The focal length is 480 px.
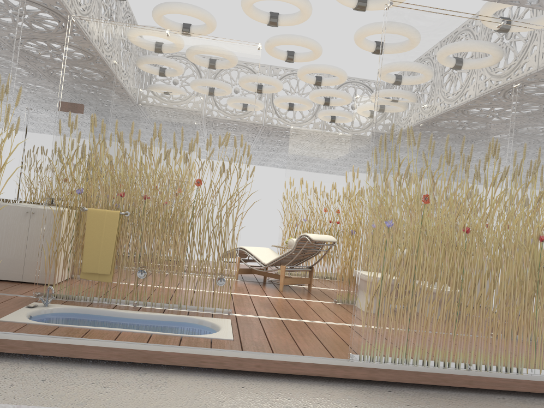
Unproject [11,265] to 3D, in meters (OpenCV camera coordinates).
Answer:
(-2.69, 0.63, 5.00)

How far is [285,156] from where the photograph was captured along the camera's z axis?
1387 cm

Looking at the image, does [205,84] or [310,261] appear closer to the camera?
[205,84]

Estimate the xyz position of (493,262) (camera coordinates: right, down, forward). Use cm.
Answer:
(162, 43, 355)

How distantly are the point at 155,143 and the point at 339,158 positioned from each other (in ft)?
15.2

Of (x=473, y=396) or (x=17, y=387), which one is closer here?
(x=17, y=387)

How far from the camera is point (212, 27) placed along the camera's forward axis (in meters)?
5.41

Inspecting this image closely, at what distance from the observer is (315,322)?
4.68 m

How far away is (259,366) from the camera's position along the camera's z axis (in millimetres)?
3355

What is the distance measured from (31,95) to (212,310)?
3.33 meters

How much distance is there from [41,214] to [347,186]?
3489 millimetres

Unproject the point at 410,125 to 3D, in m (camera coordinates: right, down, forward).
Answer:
(1.00, -0.57, 3.49)

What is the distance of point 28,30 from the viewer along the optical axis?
556 cm

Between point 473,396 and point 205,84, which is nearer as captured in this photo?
point 473,396

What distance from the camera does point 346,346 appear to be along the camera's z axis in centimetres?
387

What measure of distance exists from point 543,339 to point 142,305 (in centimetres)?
332

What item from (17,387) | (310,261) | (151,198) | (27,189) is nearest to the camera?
(17,387)

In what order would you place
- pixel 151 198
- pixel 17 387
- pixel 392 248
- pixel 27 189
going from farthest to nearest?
pixel 27 189
pixel 151 198
pixel 392 248
pixel 17 387

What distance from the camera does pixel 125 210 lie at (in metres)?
4.47

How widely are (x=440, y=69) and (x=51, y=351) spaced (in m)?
3.34

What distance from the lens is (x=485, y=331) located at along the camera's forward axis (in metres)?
3.53

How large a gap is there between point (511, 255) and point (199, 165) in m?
2.74

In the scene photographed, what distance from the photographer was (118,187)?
4465mm
